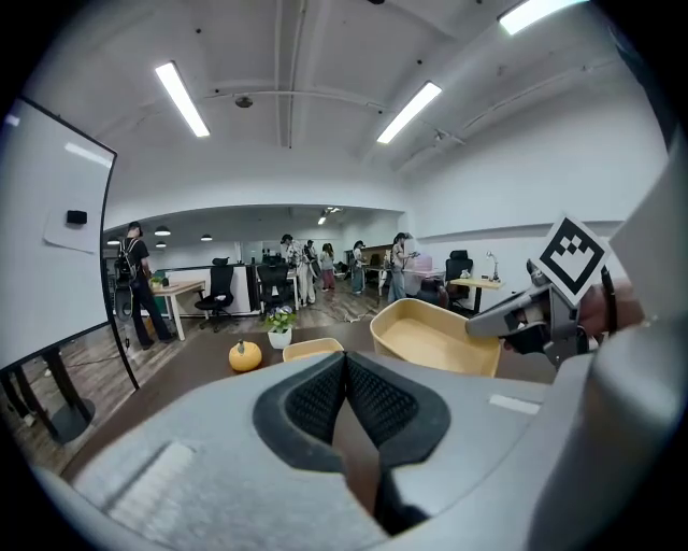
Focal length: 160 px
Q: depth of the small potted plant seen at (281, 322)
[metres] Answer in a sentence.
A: The distance from the camera to the small potted plant seen at (281, 322) is 0.528 metres.
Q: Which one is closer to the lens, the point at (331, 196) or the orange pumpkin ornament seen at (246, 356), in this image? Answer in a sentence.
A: In the depth comparison of the point at (331, 196) and the orange pumpkin ornament seen at (246, 356), the closer one is the orange pumpkin ornament seen at (246, 356).
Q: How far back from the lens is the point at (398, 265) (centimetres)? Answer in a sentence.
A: The camera sees the point at (398, 265) at a depth of 305.2 centimetres.
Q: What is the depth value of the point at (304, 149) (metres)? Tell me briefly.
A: The point at (304, 149) is at a depth of 2.825 metres.
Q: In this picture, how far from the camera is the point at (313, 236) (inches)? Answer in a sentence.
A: The distance between the lens and the point at (313, 236) is 214.3 inches.
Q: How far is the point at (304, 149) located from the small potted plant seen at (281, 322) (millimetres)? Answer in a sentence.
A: The 3D distance between the point at (304, 149) and the small potted plant seen at (281, 322) comes to 3638 millimetres.
